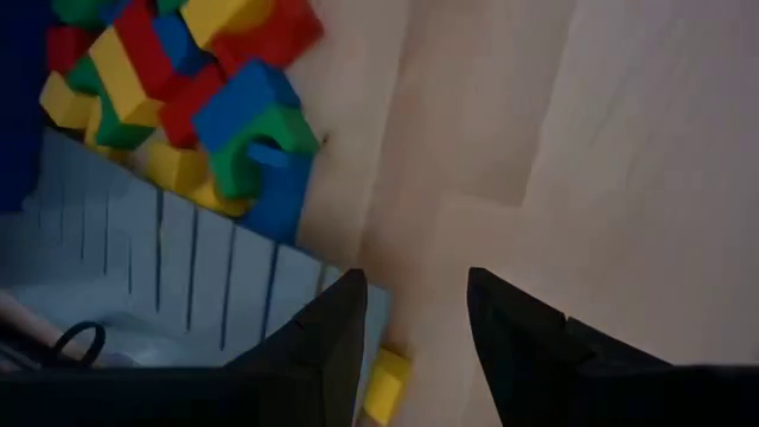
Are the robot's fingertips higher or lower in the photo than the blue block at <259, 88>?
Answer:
Lower
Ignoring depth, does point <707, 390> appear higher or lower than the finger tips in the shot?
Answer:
Lower
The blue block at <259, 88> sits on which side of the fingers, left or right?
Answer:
Left
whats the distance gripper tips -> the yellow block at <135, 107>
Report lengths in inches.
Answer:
9.7 in
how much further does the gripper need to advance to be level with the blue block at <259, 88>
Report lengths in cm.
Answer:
13.9 cm
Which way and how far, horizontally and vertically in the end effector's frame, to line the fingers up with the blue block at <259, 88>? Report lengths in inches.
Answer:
3.3 in to the left; 2.0 in up
